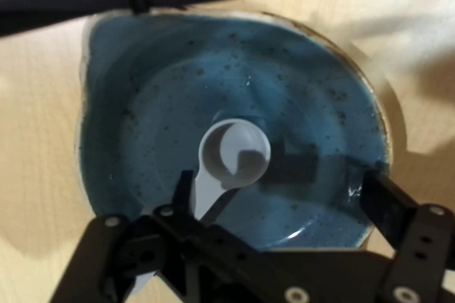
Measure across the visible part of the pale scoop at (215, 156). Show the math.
Real span ~ 3.9 cm
Opposite edges: (202, 137), (238, 188)
Span in the image = sqrt((238 - 202)**2 + (188 - 137)**2) = 62 px
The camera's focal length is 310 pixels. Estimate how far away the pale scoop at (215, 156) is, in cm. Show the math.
Depth = focal length * real span / span in the image = 310 * 3.9 / 62 = 19.5 cm
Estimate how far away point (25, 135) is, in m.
0.223
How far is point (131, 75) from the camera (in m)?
0.178
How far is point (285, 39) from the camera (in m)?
0.155
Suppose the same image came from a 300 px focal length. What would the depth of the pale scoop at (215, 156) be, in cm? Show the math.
Depth = focal length * real span / span in the image = 300 * 3.9 / 62 = 18.9 cm
